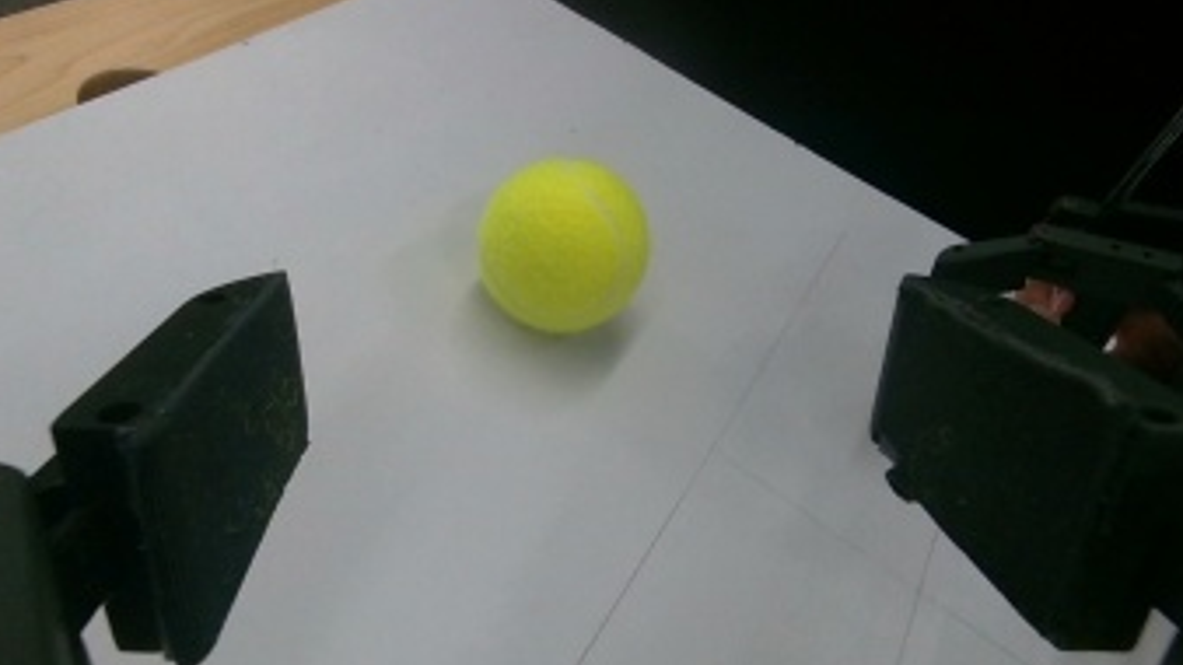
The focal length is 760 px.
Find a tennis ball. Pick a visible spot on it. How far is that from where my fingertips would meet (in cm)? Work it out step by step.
Where the fingertips would meet: pixel (575, 352), depth: about 10.8 cm
Tennis ball: pixel (565, 236), depth: about 26.7 cm
Forward = object depth - fingertip depth = 26.7 - 10.8 = 15.9 cm
Right of the fingertips: about 0.4 cm
Down from the fingertips: about -4.8 cm
Total distance = sqrt(forward^2 + right^2 + down^2) = sqrt(15.9^2 + 0.4^2 + (-4.8)^2) = 16.6 cm
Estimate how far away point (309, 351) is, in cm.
27.9
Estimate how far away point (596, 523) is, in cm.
26.6
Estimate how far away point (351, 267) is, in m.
0.310
